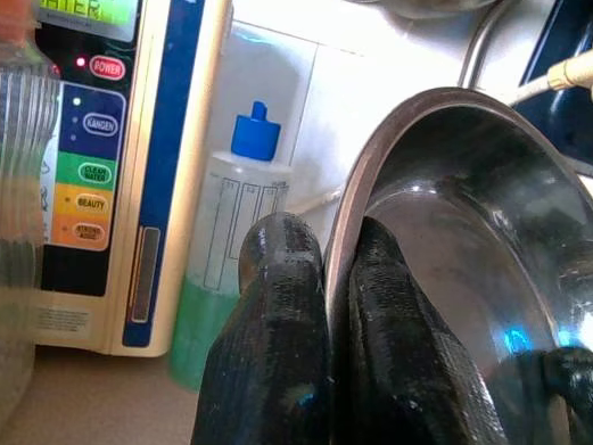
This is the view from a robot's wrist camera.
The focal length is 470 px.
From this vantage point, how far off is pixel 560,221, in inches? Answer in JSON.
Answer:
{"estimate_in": 7.4}
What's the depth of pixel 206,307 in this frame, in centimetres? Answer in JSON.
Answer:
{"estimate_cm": 30.7}
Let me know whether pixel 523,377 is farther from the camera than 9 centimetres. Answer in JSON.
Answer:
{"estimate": true}
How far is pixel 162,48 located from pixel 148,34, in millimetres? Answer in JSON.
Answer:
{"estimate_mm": 10}
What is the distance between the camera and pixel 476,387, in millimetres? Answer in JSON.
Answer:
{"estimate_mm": 61}
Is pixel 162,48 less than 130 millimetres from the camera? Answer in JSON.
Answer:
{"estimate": false}
